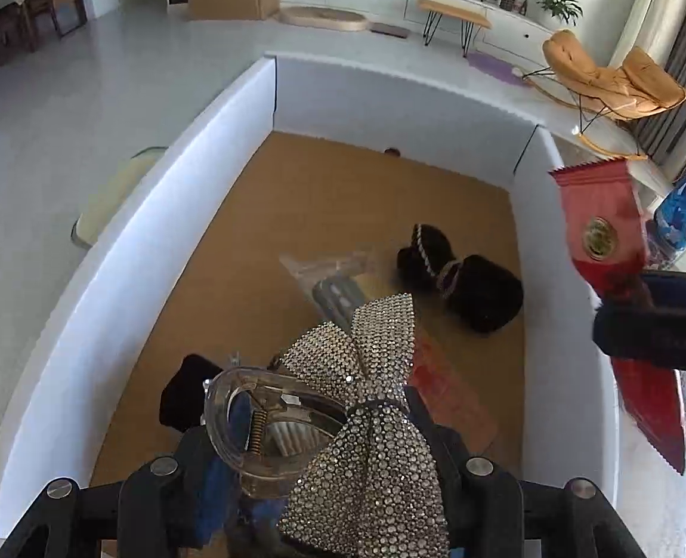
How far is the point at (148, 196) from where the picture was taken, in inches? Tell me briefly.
From where the picture was taken, the point at (148, 196) is about 7.9 inches away.
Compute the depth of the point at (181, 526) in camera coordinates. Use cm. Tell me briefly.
The point at (181, 526) is at a depth of 5.7 centimetres.
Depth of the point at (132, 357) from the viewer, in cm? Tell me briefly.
The range from the camera to the point at (132, 357) is 22.1 centimetres.
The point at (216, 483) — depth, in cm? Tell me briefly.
The z-distance from the camera to the point at (216, 483) is 7.3 centimetres.
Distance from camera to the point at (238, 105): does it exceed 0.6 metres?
no
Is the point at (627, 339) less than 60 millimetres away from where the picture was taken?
no
